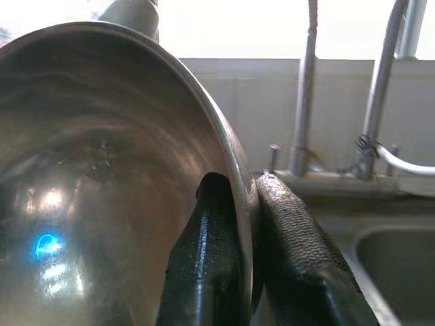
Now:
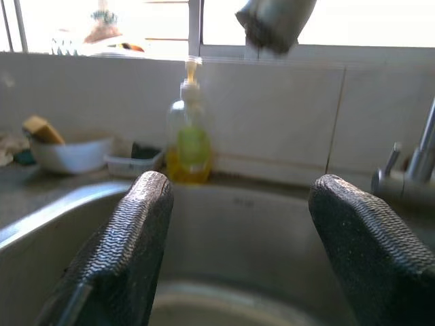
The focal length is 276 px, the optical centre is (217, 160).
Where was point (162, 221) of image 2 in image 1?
on the gripper
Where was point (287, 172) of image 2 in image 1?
hidden
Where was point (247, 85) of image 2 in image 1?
hidden
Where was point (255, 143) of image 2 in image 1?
hidden
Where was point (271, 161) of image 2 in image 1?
hidden
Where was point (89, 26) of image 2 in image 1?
out of view
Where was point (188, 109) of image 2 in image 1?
hidden
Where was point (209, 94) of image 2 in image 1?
hidden
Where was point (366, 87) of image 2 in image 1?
[256, 95]
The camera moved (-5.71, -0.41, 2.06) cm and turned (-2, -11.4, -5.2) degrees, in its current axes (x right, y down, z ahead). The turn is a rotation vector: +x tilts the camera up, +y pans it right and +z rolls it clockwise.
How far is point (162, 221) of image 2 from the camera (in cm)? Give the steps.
Same point in image 1: it moves with the camera, so can't triangulate
Depth ≈ 8.4 cm
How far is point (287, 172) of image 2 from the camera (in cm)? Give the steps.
Same point in image 1: hidden, so can't triangulate
Depth ≈ 46.3 cm
